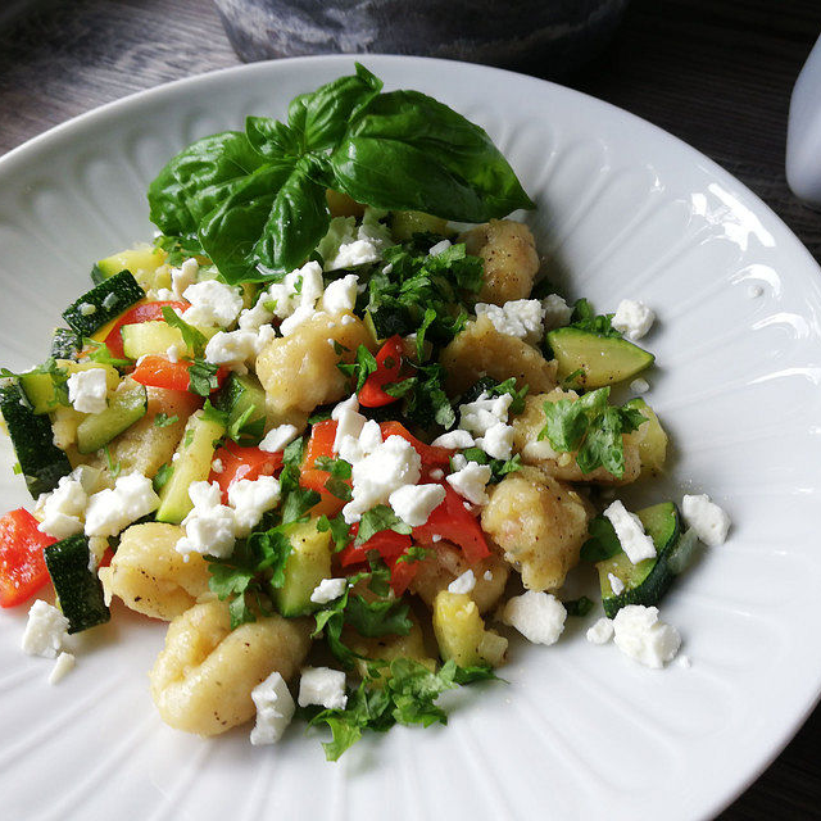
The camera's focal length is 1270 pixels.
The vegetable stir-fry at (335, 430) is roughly 161 mm across.
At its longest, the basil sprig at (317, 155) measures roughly 94 mm.
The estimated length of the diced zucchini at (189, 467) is 28 mm.
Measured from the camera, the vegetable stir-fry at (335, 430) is 323 mm away.
